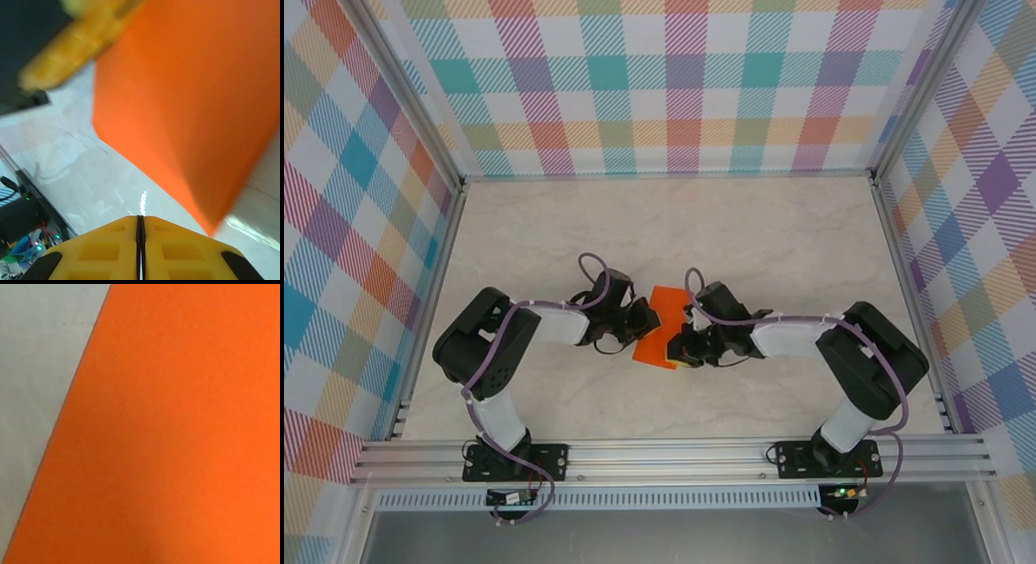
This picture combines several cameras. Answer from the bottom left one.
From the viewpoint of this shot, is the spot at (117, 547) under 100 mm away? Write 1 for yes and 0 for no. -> 1
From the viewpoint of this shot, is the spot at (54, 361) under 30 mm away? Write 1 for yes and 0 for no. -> 0
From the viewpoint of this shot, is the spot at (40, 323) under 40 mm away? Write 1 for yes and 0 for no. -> 0
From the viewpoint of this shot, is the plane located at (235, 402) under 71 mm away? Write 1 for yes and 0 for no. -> 0
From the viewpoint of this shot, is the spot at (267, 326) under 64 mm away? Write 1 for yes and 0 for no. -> 0
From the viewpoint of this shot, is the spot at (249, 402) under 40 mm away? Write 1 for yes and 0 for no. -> 0
